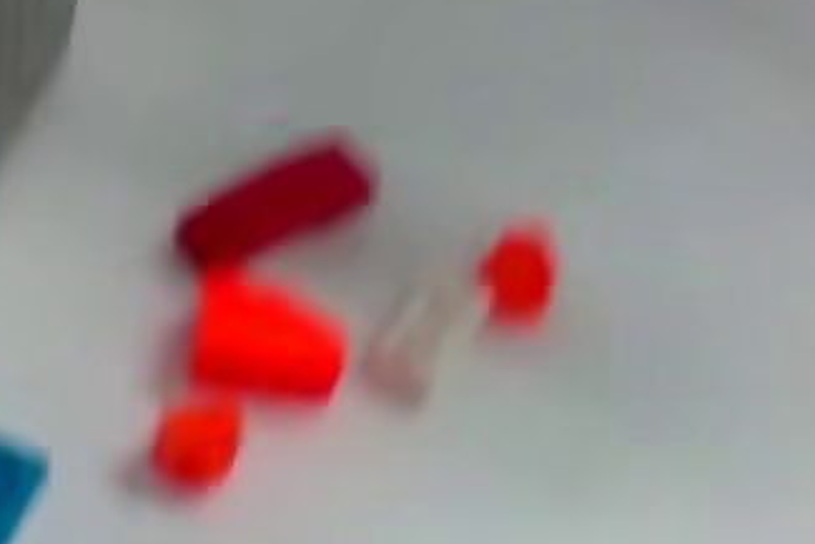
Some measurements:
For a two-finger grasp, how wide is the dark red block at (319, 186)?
about 18 mm
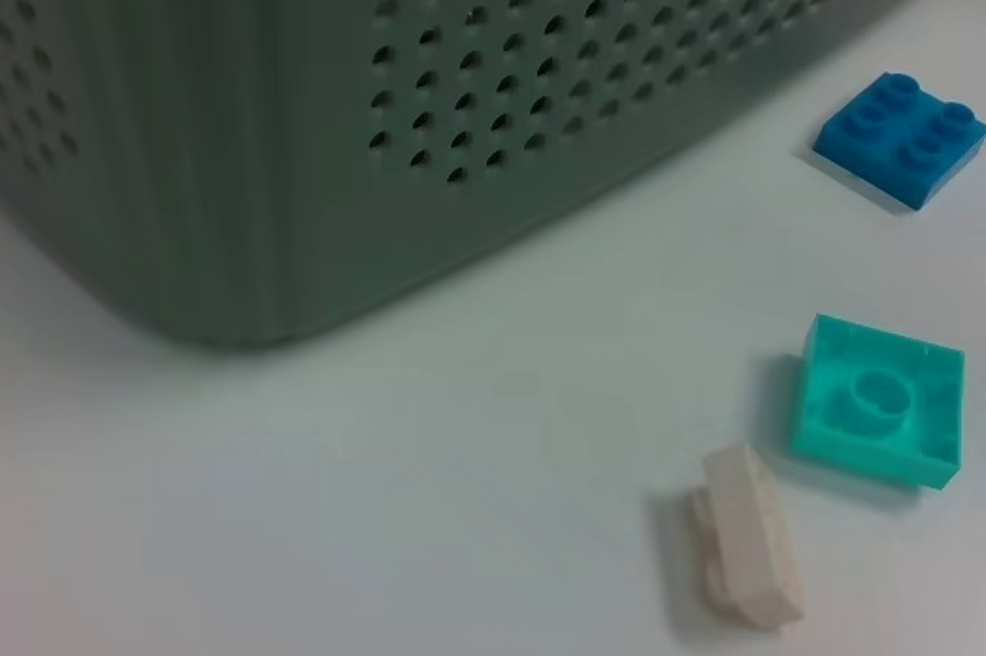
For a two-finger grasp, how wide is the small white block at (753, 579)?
about 15 mm
